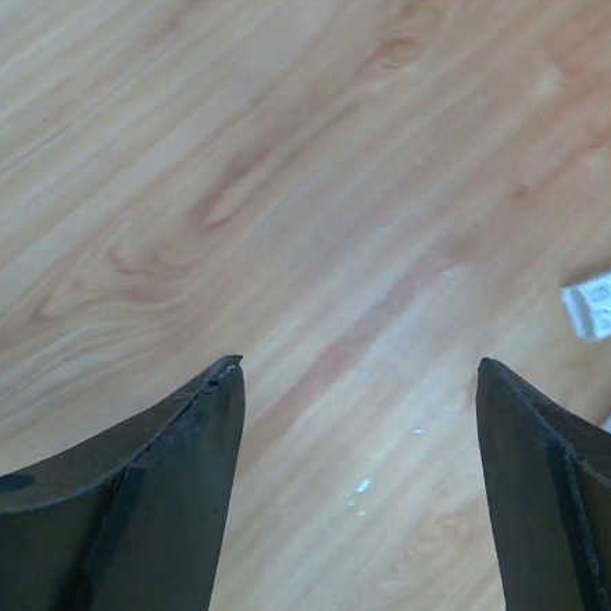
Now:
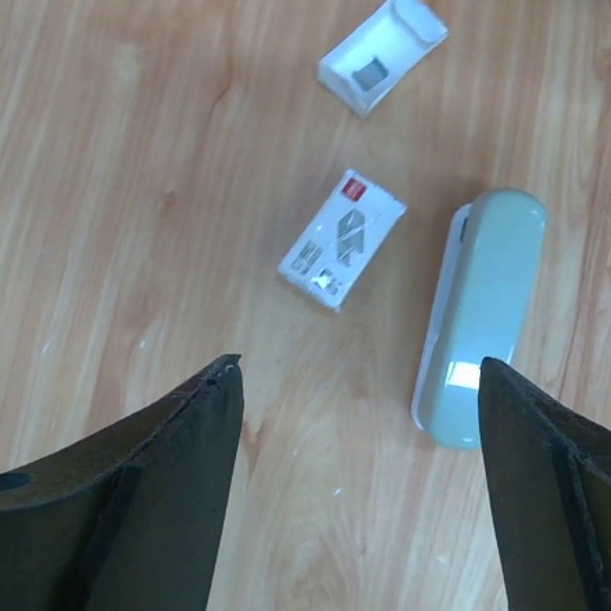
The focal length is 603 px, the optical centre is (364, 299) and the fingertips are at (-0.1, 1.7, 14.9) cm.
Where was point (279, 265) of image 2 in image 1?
[579, 286]
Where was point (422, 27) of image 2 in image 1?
out of view
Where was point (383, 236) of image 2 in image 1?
out of view
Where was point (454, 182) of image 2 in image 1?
out of view
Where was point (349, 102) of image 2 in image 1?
out of view
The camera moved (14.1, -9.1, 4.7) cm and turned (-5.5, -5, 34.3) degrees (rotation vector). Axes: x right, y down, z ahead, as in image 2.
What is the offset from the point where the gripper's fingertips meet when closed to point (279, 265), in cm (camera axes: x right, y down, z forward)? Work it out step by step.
In image 1: (579, 286)
Lens distortion: small
With the camera's turn undone = (579, 286) rotated by (5.5, 5, -34.3) degrees = (576, 89)
Shift in x = 576 - 279 = 297 px
Pixels from centre = 576 - 364 = 212 px
Depth = (focal length × move right - pixels from centre × move ahead) / shift = (603 × 14.1 - 212 × 4.7) / 297 = (8502.3 - 996.4) / 297 = 7505.9 / 297 = 25.3 cm
Right of the camera = (x - centre x) × depth / focal length = (279 - 364) × 25.3 / 603 = -3.6 cm
Down from the camera = (y - centre y) × depth / focal length = (265 - 299) × 25.3 / 603 = -1.4 cm
From the fingertips = (right, down, depth) - fingertips = (-3.6, -1.4, 25.3) - (-0.1, 1.7, 14.9) = (-3.5, -3.1, 10.4) cm
Would closing now pinch that exact spot? no
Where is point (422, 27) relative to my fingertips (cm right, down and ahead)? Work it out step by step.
In image 1: out of view, so can't triangulate
Depth by eye ≈ 26.5 cm
Right of the camera ≈ 2.6 cm
Down from the camera ≈ -12.1 cm
From the fingertips = (right, down, depth) - fingertips = (2.6, -12.1, 26.5) - (-0.1, 1.7, 14.9) = (2.7, -13.8, 11.6) cm
Would closing now pinch that exact spot? no
